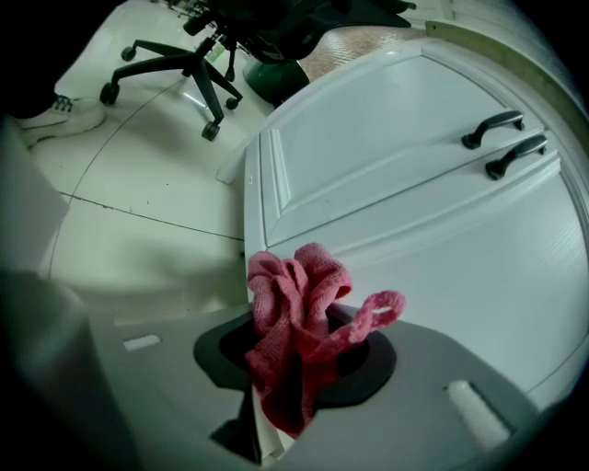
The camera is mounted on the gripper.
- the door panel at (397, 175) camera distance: 10.7cm
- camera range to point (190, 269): 25.6cm
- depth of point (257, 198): 22.5cm
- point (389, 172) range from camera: 11.2cm
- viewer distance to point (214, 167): 40.5cm
